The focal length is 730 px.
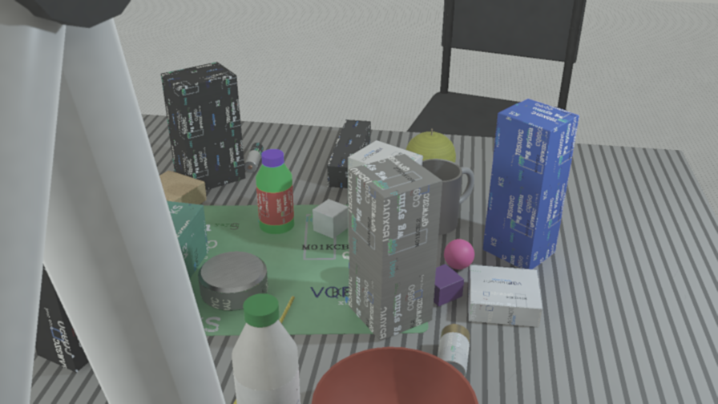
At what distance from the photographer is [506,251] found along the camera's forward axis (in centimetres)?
97.4

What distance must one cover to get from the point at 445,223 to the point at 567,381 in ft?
1.007

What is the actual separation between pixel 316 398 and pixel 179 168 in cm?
56.0

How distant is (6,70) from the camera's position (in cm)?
23.2

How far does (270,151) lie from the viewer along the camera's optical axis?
1.004m

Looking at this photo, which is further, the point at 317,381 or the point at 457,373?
the point at 317,381

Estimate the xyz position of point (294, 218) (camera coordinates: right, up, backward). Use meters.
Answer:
(-0.095, -0.024, -1.071)

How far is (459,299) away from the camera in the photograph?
91.2 cm

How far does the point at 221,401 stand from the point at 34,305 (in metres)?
0.225

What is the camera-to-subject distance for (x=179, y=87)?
1.040 metres

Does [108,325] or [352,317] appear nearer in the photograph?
[108,325]

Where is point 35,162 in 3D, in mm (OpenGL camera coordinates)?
(-108, 13, -243)

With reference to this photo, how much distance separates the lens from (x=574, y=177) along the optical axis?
1.185 m

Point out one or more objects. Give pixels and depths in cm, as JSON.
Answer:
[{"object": "battery", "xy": [454, 346], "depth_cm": 78.9}, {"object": "box", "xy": [529, 182], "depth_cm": 90.4}, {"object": "ball", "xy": [459, 254], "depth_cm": 94.2}]

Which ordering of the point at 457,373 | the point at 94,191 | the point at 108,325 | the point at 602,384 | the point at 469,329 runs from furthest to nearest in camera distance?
the point at 469,329
the point at 602,384
the point at 457,373
the point at 108,325
the point at 94,191

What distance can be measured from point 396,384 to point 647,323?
13.07 inches

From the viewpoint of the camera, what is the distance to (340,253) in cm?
99.4

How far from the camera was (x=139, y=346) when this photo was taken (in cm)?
37.1
